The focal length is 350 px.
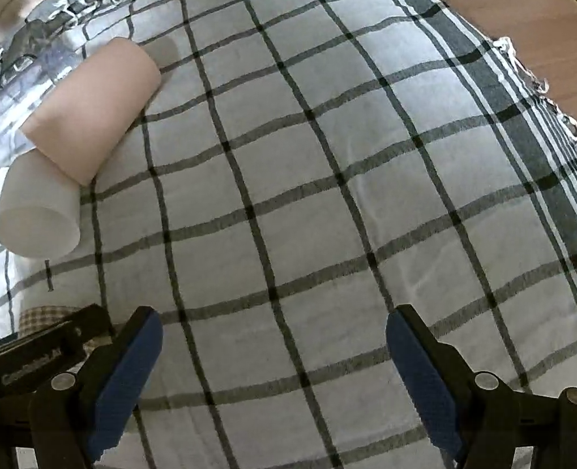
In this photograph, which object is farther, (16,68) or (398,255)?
(16,68)

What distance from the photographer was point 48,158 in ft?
0.616

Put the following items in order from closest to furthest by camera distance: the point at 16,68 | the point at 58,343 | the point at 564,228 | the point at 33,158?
1. the point at 58,343
2. the point at 564,228
3. the point at 33,158
4. the point at 16,68

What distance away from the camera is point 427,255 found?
0.583ft

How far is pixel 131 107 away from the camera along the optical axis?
0.221m

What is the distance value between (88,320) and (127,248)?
0.232 ft

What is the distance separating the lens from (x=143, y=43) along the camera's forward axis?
268 mm

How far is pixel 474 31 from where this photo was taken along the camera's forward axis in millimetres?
200

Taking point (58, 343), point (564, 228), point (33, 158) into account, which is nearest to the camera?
point (58, 343)

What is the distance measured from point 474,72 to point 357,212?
136 millimetres

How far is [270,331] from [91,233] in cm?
14.6

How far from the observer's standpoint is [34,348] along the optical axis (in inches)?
4.70

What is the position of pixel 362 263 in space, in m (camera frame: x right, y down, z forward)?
(0.039, 0.015, 0.183)

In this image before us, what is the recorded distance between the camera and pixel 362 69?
216 millimetres

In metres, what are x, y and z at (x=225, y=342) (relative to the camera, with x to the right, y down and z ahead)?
(-0.034, 0.061, 0.186)

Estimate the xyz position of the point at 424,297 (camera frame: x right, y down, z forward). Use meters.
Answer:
(0.072, 0.033, 0.172)

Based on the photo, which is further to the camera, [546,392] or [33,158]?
[33,158]

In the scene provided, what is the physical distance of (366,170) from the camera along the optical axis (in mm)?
197

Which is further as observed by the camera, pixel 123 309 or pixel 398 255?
pixel 123 309

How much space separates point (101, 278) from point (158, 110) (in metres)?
0.131

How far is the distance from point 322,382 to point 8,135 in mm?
335

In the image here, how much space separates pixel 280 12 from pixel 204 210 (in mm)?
178

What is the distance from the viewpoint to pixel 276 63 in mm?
232
